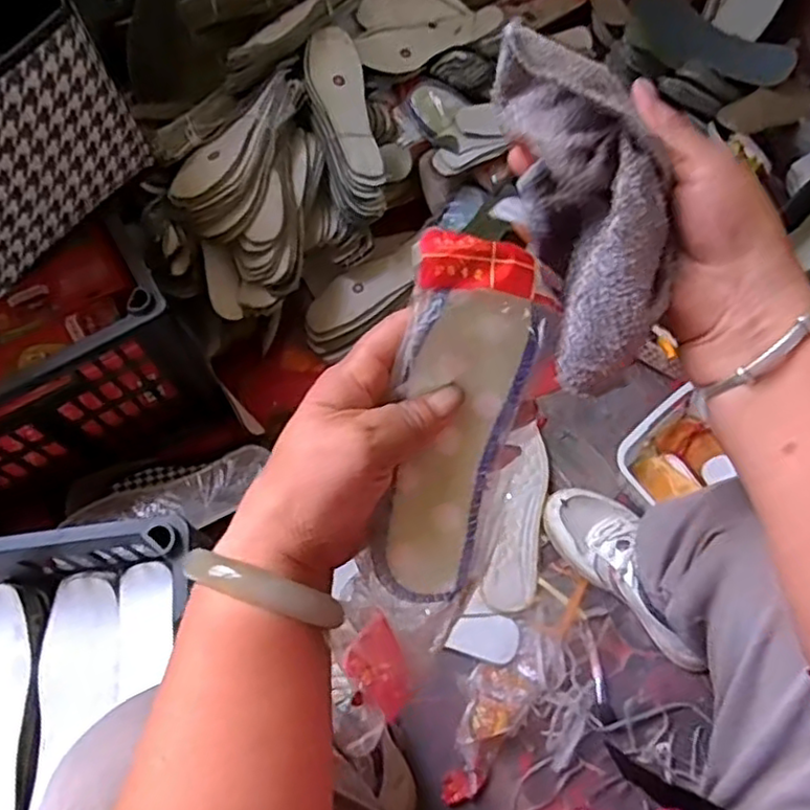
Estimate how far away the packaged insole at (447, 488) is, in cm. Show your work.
Endpoints: (509, 242), (429, 647)
Real size ≈ 19.1 cm
Apparent size = √((509 - 429)² + (647 - 242)²) = 413 px
Focal length ≈ 680 px
Depth = focal length × real size / apparent size = 680 × 19.1 / 413 = 31.4 cm
